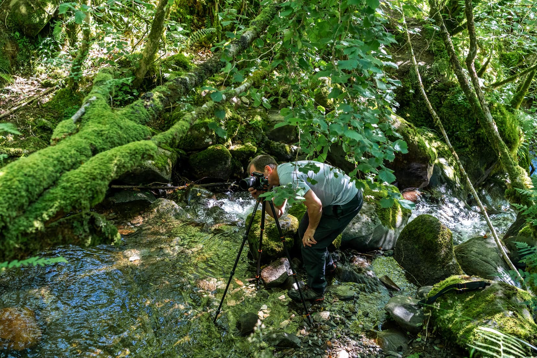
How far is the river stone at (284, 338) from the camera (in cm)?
318.6
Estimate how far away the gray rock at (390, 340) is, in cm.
322.9
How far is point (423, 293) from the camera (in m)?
3.811
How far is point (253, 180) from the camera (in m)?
3.453
